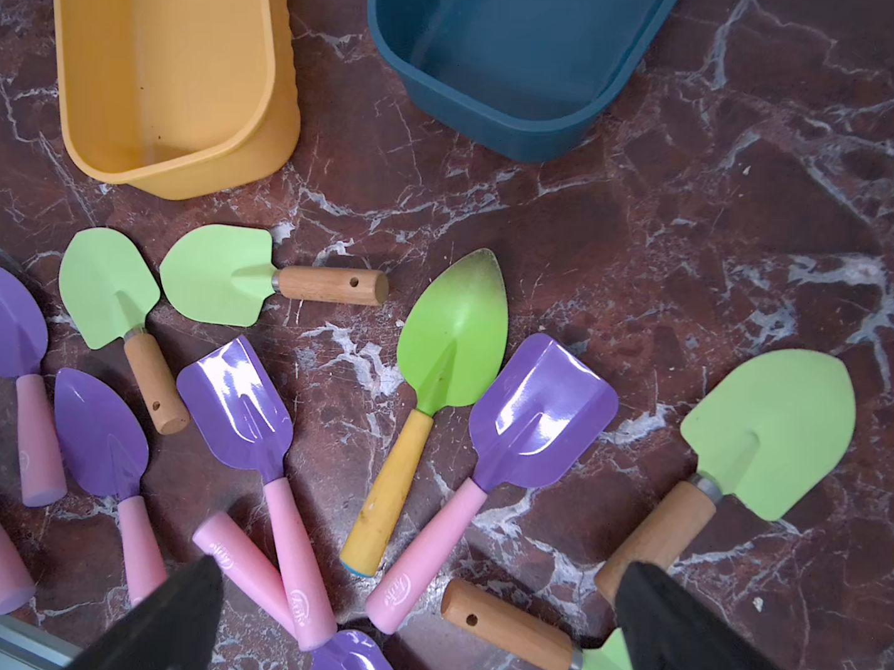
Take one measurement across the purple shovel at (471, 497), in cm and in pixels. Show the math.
Actual size ≈ 19.9 cm
Edge pixels: (372, 620), (581, 363)
Size in pixels = √((581 − 372)² + (620 − 363)²) = 331 px
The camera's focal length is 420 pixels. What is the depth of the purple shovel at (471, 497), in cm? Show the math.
Distance = focal length × actual size / size in pixels = 420 × 19.9 / 331 = 25.3 cm
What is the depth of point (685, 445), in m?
0.27
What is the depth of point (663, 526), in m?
0.24
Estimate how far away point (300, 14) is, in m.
0.34
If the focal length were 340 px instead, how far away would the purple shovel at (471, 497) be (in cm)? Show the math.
Distance = focal length × actual size / size in pixels = 340 × 19.9 / 331 = 20.4 cm
